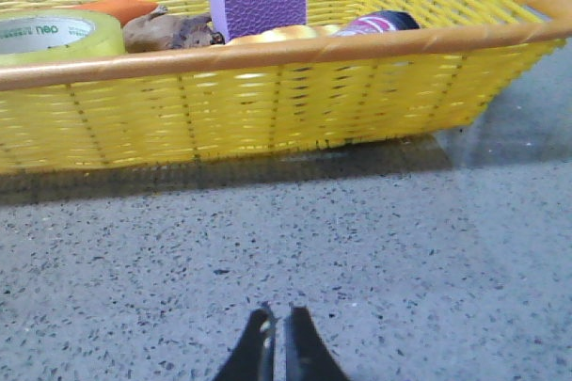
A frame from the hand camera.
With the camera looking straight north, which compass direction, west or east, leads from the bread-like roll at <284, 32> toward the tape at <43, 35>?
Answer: west
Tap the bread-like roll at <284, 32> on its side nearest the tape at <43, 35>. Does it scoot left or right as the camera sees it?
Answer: right
